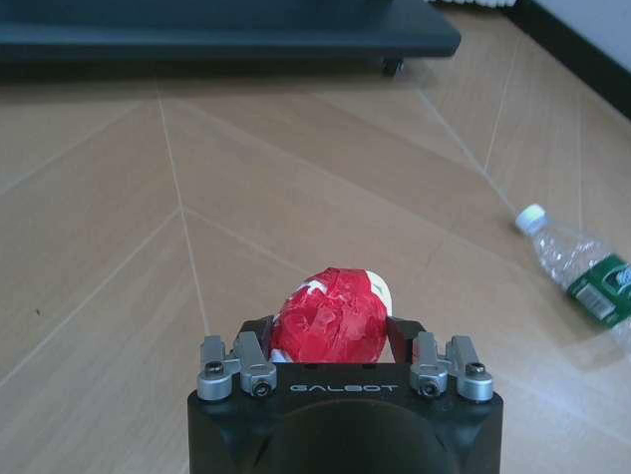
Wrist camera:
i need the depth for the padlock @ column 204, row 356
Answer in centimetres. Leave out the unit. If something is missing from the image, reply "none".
none
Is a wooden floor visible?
Yep
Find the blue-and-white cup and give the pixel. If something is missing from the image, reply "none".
none
